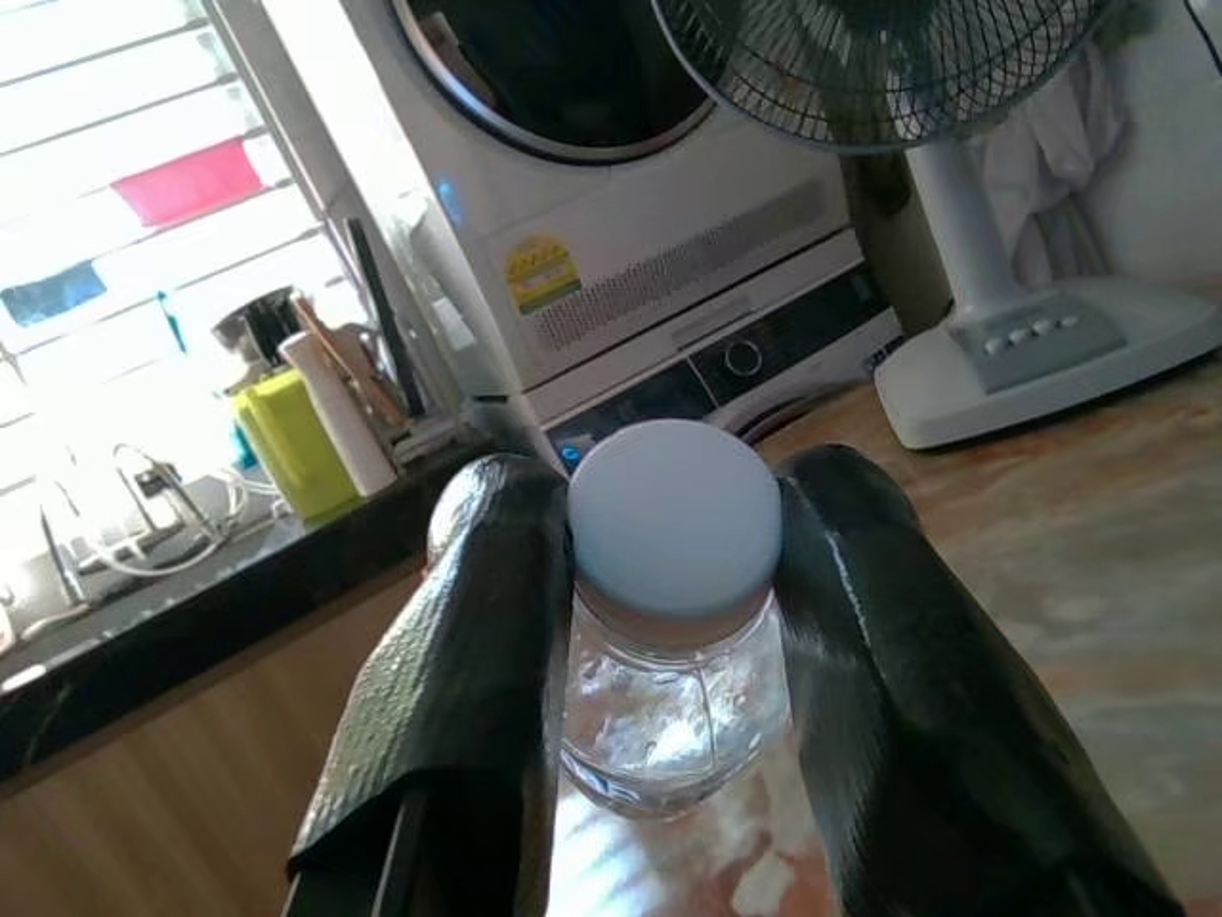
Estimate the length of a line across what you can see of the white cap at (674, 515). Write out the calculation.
Actual size ≈ 2.9 cm
Endpoints: (674, 421), (674, 648)
Size in the image = 648 - 421 = 227 px
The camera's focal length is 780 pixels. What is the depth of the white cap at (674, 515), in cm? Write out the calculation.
Distance = focal length × actual size / size in the image = 780 × 2.9 / 227 = 10.0 cm
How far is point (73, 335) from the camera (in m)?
1.32
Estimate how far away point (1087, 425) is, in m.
0.55
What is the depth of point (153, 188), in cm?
134.2
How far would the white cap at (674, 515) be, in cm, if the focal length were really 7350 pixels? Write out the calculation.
Distance = focal length × actual size / size in the image = 7350 × 2.9 / 227 = 93.9 cm
